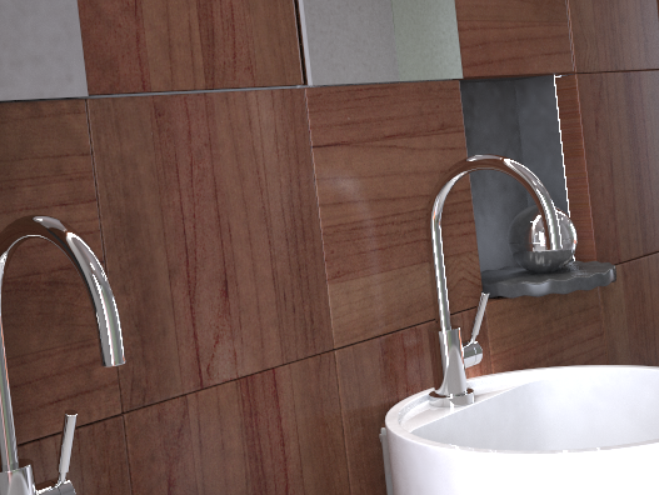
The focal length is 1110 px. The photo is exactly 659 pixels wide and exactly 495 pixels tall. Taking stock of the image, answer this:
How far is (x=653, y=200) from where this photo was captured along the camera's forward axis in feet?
6.41

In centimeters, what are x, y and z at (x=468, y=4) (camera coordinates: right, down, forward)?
(20, -35, 157)

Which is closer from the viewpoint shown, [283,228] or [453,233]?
[283,228]

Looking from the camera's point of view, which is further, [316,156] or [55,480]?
[316,156]

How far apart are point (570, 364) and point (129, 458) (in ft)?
2.76

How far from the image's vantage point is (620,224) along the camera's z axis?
1866 mm

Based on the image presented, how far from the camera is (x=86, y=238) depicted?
1083 mm

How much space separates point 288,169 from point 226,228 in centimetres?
12

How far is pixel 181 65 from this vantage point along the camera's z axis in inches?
46.3

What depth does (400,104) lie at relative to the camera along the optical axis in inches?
57.0

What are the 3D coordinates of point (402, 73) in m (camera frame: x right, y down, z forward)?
(0.09, -0.23, 1.45)

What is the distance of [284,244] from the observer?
1284 millimetres

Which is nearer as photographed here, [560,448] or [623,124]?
[560,448]

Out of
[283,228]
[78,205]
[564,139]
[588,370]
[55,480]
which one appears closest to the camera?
[55,480]

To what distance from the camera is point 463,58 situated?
1557 mm

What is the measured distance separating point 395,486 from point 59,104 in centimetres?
58

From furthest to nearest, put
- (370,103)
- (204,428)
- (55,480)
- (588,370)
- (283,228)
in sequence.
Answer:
(588,370) > (370,103) > (283,228) > (204,428) > (55,480)

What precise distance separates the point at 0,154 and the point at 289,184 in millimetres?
380

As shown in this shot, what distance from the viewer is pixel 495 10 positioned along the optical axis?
5.32ft

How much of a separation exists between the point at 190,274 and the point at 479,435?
46cm

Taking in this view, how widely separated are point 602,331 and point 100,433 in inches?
38.4

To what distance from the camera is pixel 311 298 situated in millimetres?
1315

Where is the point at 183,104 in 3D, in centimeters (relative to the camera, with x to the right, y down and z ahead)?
(-16, -15, 118)
